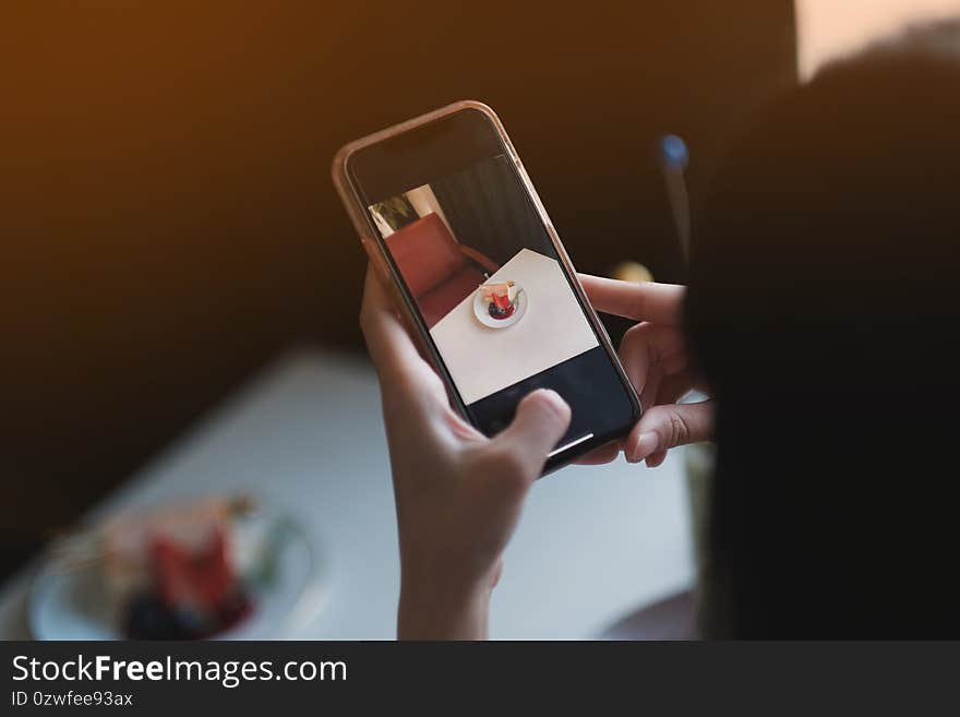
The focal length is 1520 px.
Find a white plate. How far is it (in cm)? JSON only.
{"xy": [265, 622], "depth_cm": 99.6}
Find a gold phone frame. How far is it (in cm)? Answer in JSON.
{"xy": [397, 283], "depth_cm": 56.7}
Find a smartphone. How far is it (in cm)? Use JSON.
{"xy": [483, 275], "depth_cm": 56.8}
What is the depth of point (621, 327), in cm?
57.5
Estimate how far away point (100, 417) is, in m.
1.42
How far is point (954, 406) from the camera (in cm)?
52.3
